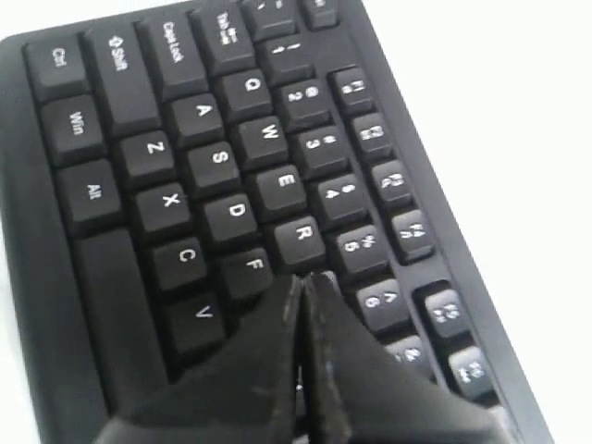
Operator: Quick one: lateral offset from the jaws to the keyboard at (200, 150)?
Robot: left 3.3 cm
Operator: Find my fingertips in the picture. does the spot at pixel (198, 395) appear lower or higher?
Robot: lower
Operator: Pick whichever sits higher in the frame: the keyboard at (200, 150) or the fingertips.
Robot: the keyboard at (200, 150)
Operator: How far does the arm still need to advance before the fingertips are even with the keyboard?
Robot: approximately 4.7 cm
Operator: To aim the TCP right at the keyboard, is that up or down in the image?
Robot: up
